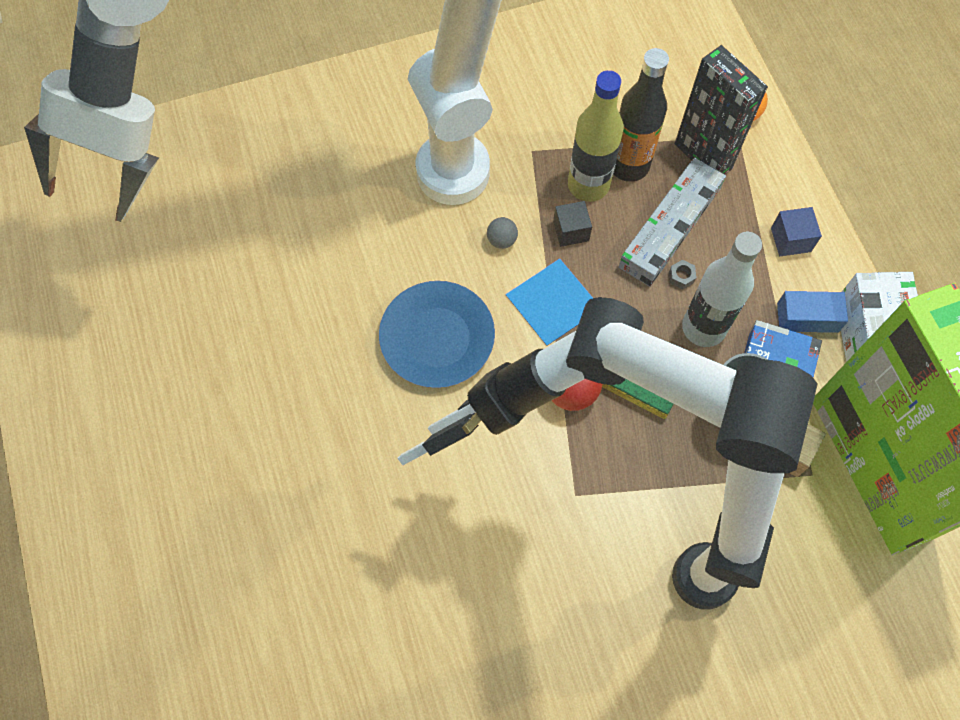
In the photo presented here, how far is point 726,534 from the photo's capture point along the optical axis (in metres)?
0.94

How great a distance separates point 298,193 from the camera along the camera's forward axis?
140.2cm

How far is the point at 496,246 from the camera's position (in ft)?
4.43

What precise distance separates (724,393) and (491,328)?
2.001 ft

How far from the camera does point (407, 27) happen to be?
2429 millimetres

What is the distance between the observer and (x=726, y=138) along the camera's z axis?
4.331 feet

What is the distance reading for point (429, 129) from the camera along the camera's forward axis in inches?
50.87

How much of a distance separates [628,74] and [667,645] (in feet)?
2.68

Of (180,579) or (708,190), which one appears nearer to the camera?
(180,579)

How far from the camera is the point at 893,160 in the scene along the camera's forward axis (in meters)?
2.29

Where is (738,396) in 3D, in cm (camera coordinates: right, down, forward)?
(18.1, 2.6, 69.8)

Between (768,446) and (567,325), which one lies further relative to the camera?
(567,325)

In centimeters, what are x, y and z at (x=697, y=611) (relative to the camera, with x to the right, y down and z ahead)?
(26.0, 30.1, 119.2)

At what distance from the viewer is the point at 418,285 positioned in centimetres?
132.9

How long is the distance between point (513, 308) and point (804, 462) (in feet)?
1.37

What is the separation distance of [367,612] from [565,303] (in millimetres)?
475

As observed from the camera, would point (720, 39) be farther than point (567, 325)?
Yes
